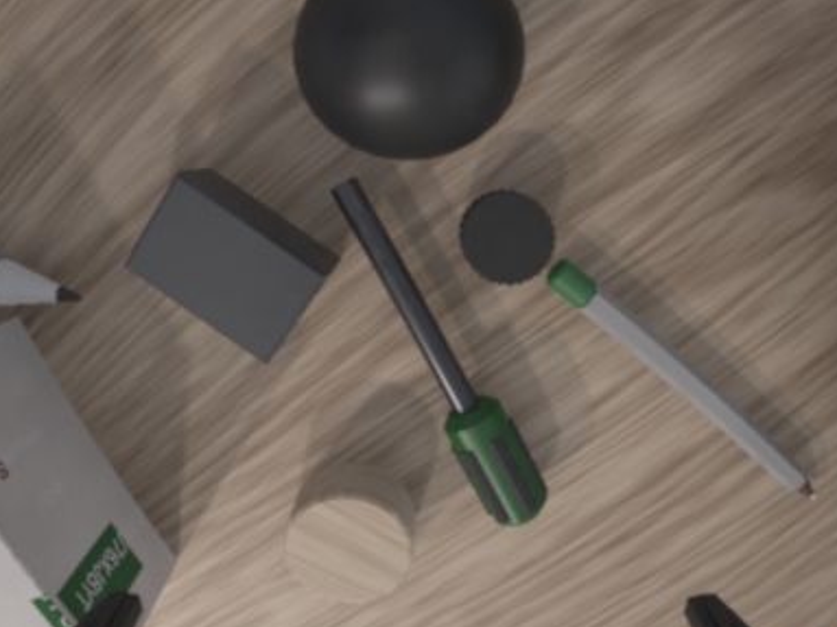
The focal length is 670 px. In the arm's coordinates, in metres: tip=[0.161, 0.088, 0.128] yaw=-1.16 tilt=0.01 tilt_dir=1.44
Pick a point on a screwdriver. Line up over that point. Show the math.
Screwdriver: pixel (470, 416)
Where the gripper would land: (417, 397)
Error right in the picture: about 0.016 m
Error up in the picture: about 0.001 m
Picture right, in the arm's axes = (cos(yaw), sin(yaw)) = (cos(-1.16), sin(-1.16)) = (0.399, -0.917)
Picture up, in the arm's axes = (-sin(yaw), cos(yaw)) = (0.917, 0.399)
Move = error right * picture right + error up * picture up = 0.016 * (0.399, -0.917) + 0.001 * (0.917, 0.399) = (0.007, -0.014) m
New position = tip + move = (0.161, 0.088) + (0.007, -0.014) = (0.168, 0.074) m
Distance to move = sqrt(0.007^2 + (-0.014)^2) = 0.016 m
Lined up already (within 0.02 m)? 0.016 < 0.02, so yes
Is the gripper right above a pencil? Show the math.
Pencil: pixel (676, 372)
Where the gripper would land: (417, 397)
Error right in the picture: about 0.081 m
Error up in the picture: about 0.013 m
Picture right, in the arm's axes = (cos(yaw), sin(yaw)) = (cos(-1.16), sin(-1.16)) = (0.399, -0.917)
Picture up, in the arm's axes = (-sin(yaw), cos(yaw)) = (0.917, 0.399)
Move = error right * picture right + error up * picture up = 0.081 * (0.399, -0.917) + 0.013 * (0.917, 0.399) = (0.044, -0.069) m
New position = tip + move = (0.161, 0.088) + (0.044, -0.069) = (0.205, 0.019) m
Distance to move = sqrt(0.044^2 + (-0.069)^2) = 0.082 m
Lined up (within 0.02 m)? 0.082 >= 0.02, so no
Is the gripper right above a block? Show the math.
Block: pixel (230, 261)
Where the gripper would land: (417, 397)
Error right in the picture: about -0.048 m
Error up in the picture: about 0.049 m
Picture right, in the arm's axes = (cos(yaw), sin(yaw)) = (cos(-1.16), sin(-1.16)) = (0.399, -0.917)
Picture up, in the arm's axes = (-sin(yaw), cos(yaw)) = (0.917, 0.399)
Move = error right * picture right + error up * picture up = -0.048 * (0.399, -0.917) + 0.049 * (0.917, 0.399) = (0.026, 0.064) m
New position = tip + move = (0.161, 0.088) + (0.026, 0.064) = (0.187, 0.152) m
Distance to move = sqrt(0.026^2 + 0.064^2) = 0.069 m
Lined up (within 0.02 m)? 0.069 >= 0.02, so no
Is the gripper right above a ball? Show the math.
Ball: pixel (409, 49)
Where the gripper would land: (417, 397)
Error right in the picture: about -0.001 m
Error up in the picture: about 0.098 m
Picture right, in the arm's axes = (cos(yaw), sin(yaw)) = (cos(-1.16), sin(-1.16)) = (0.399, -0.917)
Picture up, in the arm's axes = (-sin(yaw), cos(yaw)) = (0.917, 0.399)
Move = error right * picture right + error up * picture up = -0.001 * (0.399, -0.917) + 0.098 * (0.917, 0.399) = (0.089, 0.040) m
New position = tip + move = (0.161, 0.088) + (0.089, 0.040) = (0.250, 0.128) m
Distance to move = sqrt(0.089^2 + 0.040^2) = 0.098 m
Lined up (within 0.02 m)? 0.098 >= 0.02, so no
